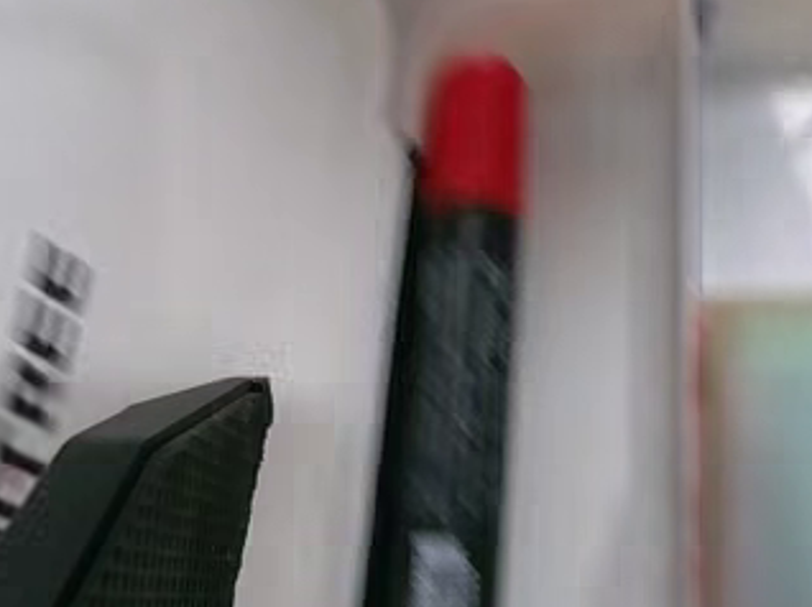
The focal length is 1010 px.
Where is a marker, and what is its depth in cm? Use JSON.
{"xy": [445, 483], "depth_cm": 15.4}
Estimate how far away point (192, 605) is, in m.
0.082
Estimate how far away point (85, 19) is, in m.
0.144
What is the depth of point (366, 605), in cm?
15.1
